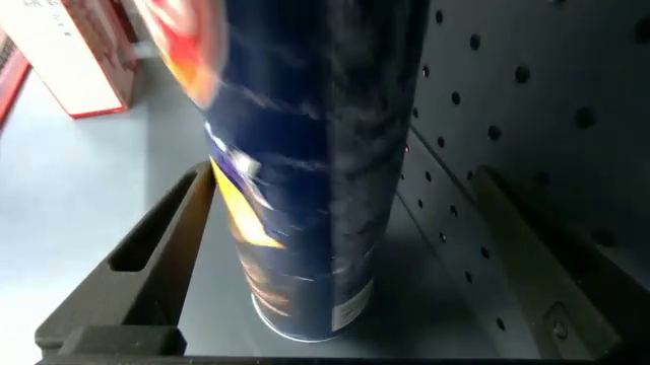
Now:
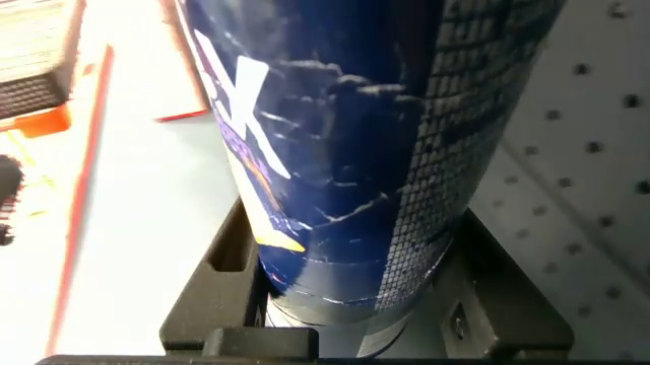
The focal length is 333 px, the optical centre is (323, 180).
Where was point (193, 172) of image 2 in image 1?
[101, 174]
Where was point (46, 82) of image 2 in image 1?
out of view
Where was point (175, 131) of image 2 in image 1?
[90, 129]
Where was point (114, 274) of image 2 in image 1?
out of view
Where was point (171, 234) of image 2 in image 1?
[59, 243]
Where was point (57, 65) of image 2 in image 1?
out of view
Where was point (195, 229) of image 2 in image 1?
[89, 237]
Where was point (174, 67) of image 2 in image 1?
[80, 57]
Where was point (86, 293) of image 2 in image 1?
out of view
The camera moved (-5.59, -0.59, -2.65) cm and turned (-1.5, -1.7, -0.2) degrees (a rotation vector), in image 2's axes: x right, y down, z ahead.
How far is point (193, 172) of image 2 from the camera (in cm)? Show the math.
Match in image 1: (101, 174)
Lens distortion: small
Without the rotation = (101, 174) rotated by (1.5, 1.7, 0.2) degrees = (115, 165)
Parallax in x = 115 − 193 = -78 px
Pixels from centre = 115 − 323 = -208 px
Depth = (focal length × move right − pixels from centre × move ahead) ÷ parallax = (333 × (-5.59) − (-208) × (-2.65)) ÷ (-78) = (-1861.47 − 551.2) ÷ (-78) = -2412.67 ÷ (-78) = 30.9 cm
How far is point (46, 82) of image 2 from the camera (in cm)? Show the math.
Match in image 1: out of view, so can't triangulate
Depth ≈ 53.1 cm
